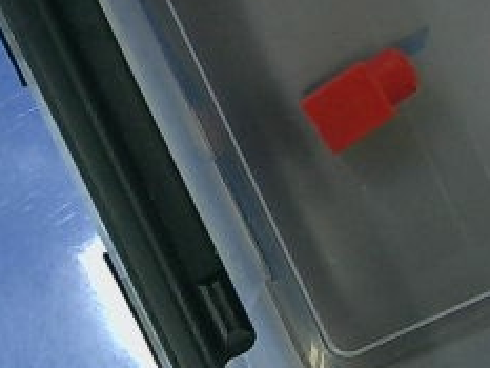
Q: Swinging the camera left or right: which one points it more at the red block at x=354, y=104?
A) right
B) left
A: A
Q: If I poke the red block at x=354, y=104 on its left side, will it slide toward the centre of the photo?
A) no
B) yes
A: A
